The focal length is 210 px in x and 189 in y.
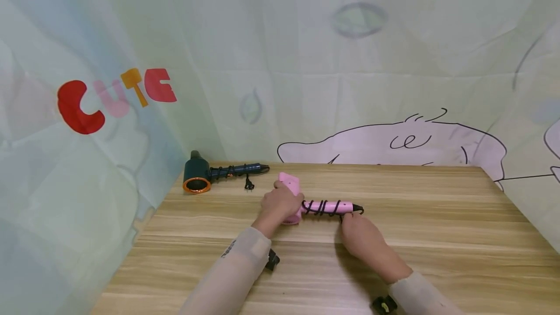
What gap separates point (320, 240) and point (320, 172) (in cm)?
23.5

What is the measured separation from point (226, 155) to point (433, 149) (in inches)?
26.45

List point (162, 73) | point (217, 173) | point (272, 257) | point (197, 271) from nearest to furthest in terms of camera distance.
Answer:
point (272, 257)
point (197, 271)
point (162, 73)
point (217, 173)

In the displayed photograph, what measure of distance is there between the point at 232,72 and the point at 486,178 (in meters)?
0.828

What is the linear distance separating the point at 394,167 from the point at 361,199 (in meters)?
0.205

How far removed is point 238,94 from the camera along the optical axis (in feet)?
1.883

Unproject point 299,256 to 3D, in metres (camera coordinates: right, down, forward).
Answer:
(0.026, 0.256, 0.499)

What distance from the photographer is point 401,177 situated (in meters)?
0.676

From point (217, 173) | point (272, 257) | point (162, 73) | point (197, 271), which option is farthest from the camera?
point (217, 173)

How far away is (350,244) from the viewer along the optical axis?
0.444 metres

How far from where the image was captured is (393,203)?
0.603 meters

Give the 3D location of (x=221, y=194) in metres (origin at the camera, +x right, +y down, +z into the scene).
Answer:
(-0.201, 0.122, 0.638)

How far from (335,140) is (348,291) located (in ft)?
1.401

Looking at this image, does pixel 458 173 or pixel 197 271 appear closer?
pixel 197 271

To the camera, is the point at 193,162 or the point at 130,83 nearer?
the point at 130,83

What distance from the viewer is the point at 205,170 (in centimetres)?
64.4

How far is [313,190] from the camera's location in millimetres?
629

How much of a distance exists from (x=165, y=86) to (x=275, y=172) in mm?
408

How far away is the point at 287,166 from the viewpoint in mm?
721

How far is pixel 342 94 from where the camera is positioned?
1.818 ft

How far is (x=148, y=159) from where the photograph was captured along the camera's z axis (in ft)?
1.843

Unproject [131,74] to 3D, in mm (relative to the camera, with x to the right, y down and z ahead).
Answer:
(-362, -213, 492)
